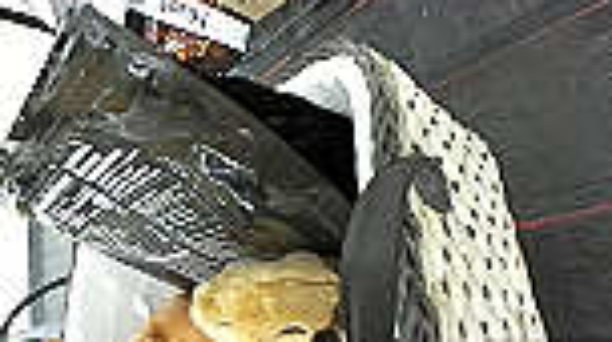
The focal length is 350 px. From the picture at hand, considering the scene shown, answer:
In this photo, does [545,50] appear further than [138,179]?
Yes

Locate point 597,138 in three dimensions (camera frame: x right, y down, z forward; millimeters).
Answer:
(321, -35, 398)

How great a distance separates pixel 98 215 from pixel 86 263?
0.16m

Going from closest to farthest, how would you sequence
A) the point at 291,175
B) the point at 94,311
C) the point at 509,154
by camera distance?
the point at 291,175 → the point at 94,311 → the point at 509,154

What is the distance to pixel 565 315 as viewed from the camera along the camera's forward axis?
404 mm

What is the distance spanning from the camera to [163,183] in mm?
191

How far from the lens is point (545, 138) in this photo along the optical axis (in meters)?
0.43

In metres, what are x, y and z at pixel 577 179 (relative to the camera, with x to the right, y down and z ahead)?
(0.307, 0.009, 0.407)

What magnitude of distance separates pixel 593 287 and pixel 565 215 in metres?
0.08

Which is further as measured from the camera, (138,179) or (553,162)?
(553,162)

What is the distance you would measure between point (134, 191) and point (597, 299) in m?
0.47

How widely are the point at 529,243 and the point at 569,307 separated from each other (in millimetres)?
78

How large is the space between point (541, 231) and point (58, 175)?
19.04 inches

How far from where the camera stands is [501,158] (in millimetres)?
458

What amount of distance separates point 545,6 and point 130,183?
0.51 m

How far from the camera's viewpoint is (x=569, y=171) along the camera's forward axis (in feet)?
1.35

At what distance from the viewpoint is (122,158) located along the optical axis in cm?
18.1

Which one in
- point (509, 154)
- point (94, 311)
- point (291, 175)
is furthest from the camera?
point (509, 154)

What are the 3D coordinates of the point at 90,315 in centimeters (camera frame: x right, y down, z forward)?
(-20.6, 13.9, 32.4)

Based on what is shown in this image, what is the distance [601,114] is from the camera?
398mm

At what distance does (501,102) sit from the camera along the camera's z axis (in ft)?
1.52

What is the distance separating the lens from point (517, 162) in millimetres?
446

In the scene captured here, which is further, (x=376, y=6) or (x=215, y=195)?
(x=376, y=6)
